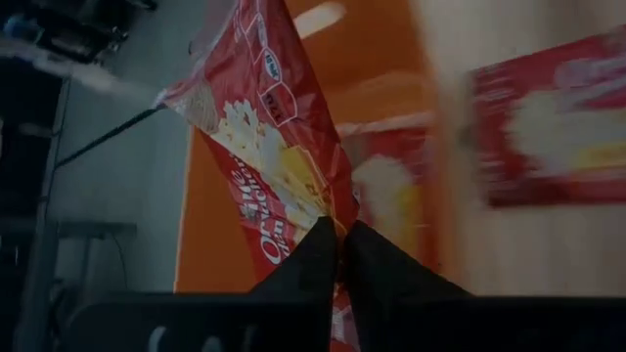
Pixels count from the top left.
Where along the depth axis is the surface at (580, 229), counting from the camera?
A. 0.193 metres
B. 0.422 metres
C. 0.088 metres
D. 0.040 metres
A. 0.193 metres
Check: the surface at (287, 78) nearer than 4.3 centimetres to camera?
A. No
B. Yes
A. No
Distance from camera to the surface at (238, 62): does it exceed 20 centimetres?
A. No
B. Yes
A. No
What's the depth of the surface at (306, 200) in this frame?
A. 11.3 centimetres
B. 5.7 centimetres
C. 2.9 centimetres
A. 11.3 centimetres
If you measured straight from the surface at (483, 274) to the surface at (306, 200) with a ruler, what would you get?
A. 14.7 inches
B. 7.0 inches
B. 7.0 inches
